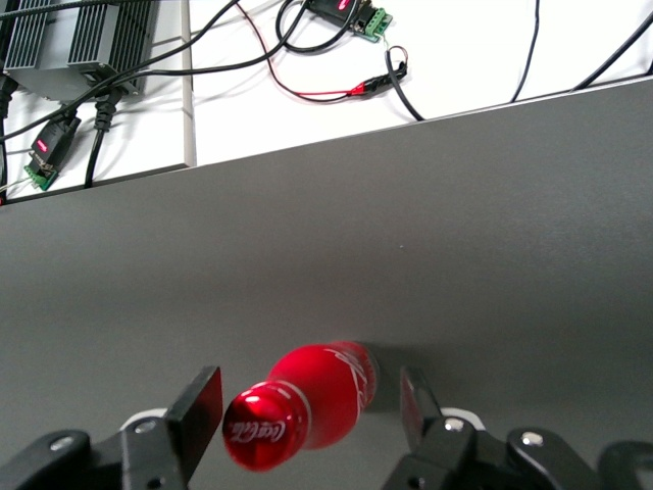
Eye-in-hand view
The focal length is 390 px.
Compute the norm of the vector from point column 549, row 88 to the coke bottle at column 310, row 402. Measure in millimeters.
335 mm

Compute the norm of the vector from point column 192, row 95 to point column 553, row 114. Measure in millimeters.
354 mm

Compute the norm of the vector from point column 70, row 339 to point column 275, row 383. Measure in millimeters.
312 mm

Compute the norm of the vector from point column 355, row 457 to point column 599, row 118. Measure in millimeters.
336 mm

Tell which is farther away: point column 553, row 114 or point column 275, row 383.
point column 553, row 114

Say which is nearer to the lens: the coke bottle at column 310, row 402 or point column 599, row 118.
the coke bottle at column 310, row 402

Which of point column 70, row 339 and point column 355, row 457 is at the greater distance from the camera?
point column 70, row 339

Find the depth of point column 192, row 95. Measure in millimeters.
422 mm

